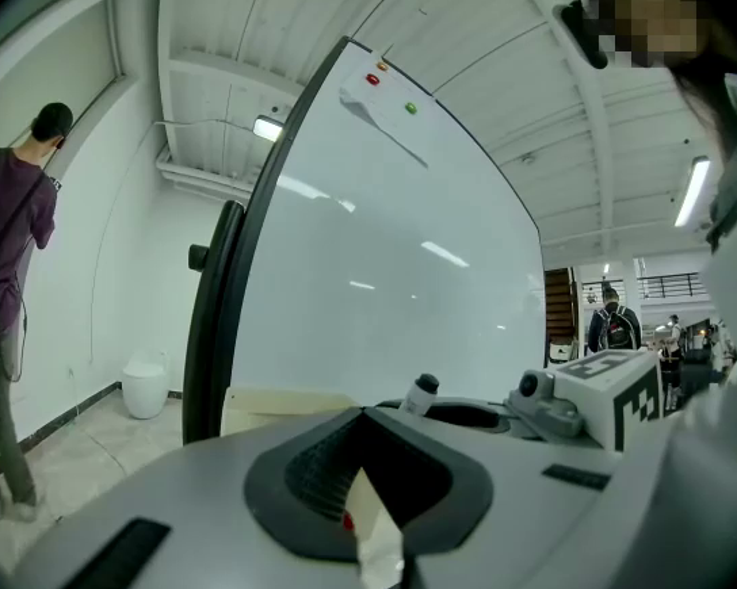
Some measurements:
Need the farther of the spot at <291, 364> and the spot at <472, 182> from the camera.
spot at <472, 182>
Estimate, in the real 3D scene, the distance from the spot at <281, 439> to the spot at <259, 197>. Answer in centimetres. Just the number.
15.1
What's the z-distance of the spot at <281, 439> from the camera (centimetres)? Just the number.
6.6
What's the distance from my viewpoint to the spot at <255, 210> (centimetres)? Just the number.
12.8
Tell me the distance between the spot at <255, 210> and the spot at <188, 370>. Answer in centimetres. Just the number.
11.4
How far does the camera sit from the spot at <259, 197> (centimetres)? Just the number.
13.1
